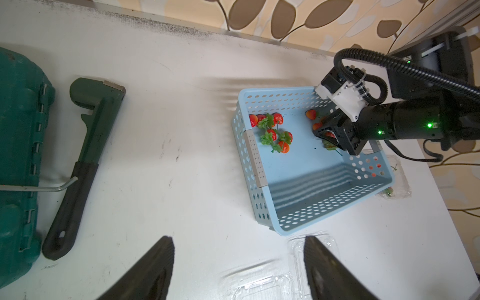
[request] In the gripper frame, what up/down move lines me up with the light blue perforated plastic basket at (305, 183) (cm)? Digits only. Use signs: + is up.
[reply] -13.5
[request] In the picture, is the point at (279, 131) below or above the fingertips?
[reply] above
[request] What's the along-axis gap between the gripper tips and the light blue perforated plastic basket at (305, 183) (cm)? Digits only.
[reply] 22.2
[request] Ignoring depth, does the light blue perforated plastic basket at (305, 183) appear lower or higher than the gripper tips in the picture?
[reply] higher
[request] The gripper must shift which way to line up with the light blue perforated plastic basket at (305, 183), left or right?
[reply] right
